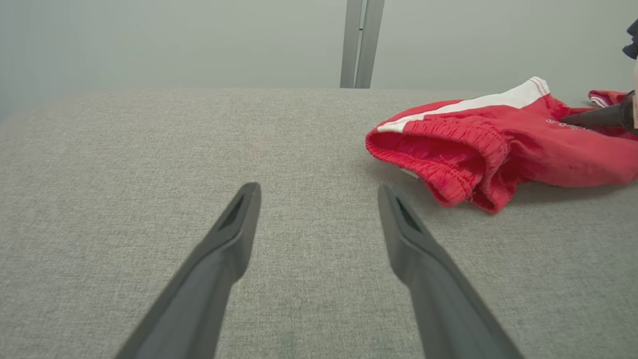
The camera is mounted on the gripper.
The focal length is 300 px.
[INFO] the wall post located at column 365, row 27 camera distance: 65 cm
[INFO] the spot at column 207, row 311 depth (from camera): 6 cm
[INFO] depth reading for the garment located at column 500, row 144: 19 cm
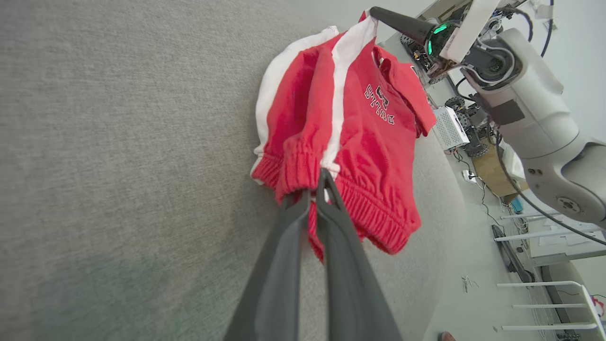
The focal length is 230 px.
[INFO] the spot at column 112, row 112 camera distance: 12 cm
[INFO] the spot at column 140, row 183 depth (from camera): 12 cm
[INFO] depth reading for the spot at column 160, row 82: 15 cm
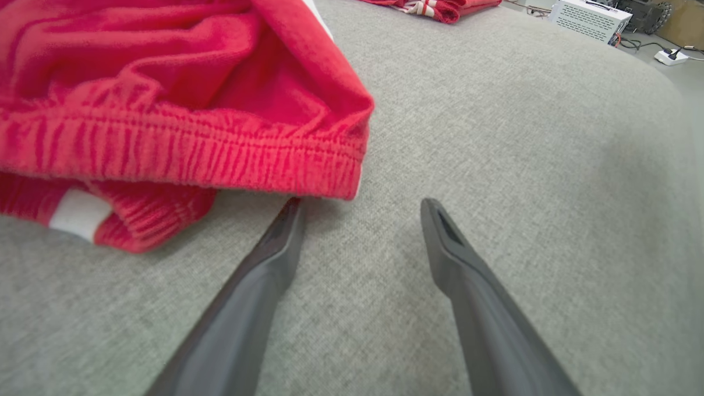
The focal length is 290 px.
[INFO] the gathered waistband located at column 172, row 151 camera distance: 8 cm
[INFO] the spot at column 471, row 365 depth (from camera): 7 cm
[INFO] depth reading for the spot at column 250, row 135: 9 cm
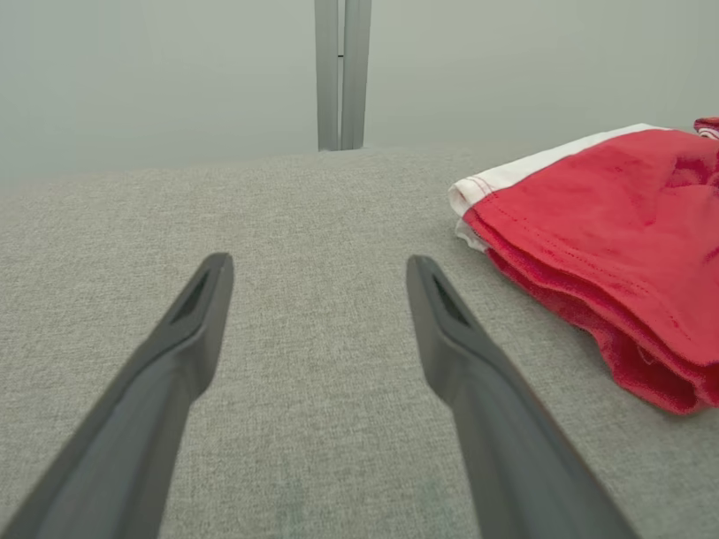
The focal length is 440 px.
[INFO] the spot at column 716, row 223 camera distance: 25 cm
[INFO] the post located at column 343, row 38 depth (from camera): 60 cm
[INFO] depth reading for the spot at column 40, row 230: 27 cm
